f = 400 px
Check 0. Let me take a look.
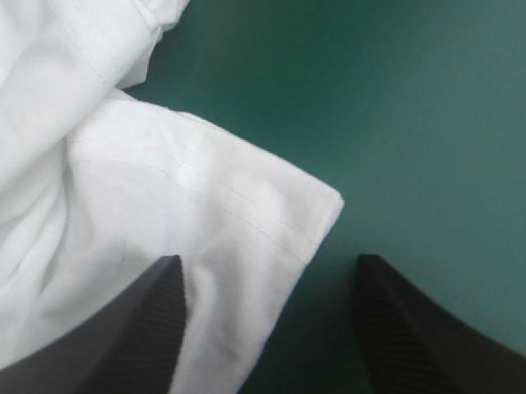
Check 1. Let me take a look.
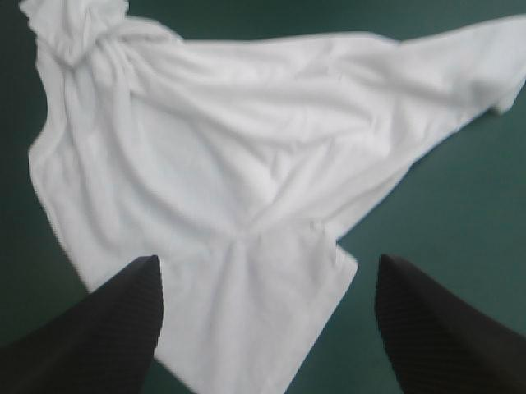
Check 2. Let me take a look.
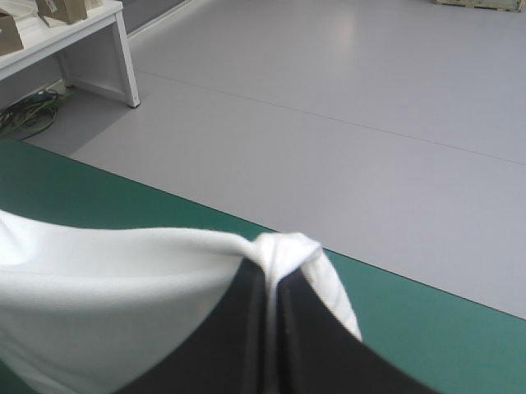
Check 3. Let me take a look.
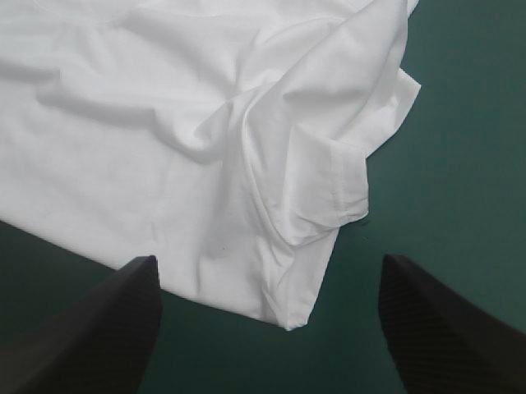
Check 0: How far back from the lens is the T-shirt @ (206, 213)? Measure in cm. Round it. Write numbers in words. thirteen centimetres
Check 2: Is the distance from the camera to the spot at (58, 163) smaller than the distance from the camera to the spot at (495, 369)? no
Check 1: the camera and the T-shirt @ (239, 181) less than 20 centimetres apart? no
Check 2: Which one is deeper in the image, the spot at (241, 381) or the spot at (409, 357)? the spot at (409, 357)
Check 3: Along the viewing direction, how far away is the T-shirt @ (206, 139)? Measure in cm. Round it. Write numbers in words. thirty-one centimetres
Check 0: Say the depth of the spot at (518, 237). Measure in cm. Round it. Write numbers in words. thirteen centimetres
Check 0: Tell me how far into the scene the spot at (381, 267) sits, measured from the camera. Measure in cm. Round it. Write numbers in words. eleven centimetres
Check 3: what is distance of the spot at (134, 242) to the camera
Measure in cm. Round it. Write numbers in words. thirty-two centimetres
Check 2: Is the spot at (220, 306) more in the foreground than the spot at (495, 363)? yes
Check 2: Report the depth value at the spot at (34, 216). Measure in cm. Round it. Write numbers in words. seventy-four centimetres
